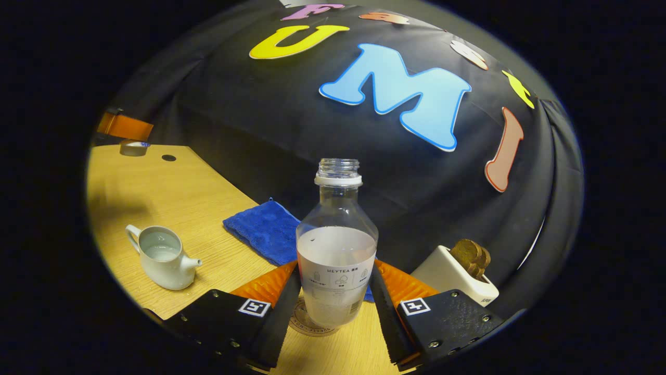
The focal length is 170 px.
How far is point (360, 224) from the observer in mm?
98

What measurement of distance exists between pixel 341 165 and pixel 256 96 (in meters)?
0.450

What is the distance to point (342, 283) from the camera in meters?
0.090

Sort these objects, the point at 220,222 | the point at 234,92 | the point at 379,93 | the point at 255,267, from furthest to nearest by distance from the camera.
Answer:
the point at 234,92, the point at 379,93, the point at 220,222, the point at 255,267

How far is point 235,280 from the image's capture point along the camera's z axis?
177 millimetres

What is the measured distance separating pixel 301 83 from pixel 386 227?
45.9cm

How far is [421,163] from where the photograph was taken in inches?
12.84

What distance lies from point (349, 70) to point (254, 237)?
1.570 ft

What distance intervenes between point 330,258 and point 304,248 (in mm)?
18

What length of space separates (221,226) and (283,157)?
228 mm

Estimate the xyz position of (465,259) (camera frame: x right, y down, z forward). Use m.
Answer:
(0.230, 0.133, 0.197)

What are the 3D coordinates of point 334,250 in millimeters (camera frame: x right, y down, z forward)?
(0, 38, 89)

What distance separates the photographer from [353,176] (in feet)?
0.313

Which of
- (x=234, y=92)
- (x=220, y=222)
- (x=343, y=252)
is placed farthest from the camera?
(x=234, y=92)

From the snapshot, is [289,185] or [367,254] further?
[289,185]

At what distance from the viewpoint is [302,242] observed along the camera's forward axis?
0.324 ft

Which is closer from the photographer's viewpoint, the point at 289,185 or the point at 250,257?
the point at 250,257

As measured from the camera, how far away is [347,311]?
0.346 ft

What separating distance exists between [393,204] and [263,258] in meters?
0.295

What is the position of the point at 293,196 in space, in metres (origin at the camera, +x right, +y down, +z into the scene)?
(-0.100, 0.012, 0.393)

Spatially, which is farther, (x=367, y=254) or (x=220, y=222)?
(x=220, y=222)

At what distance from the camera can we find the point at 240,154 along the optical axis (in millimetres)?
400

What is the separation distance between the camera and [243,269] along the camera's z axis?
208 mm
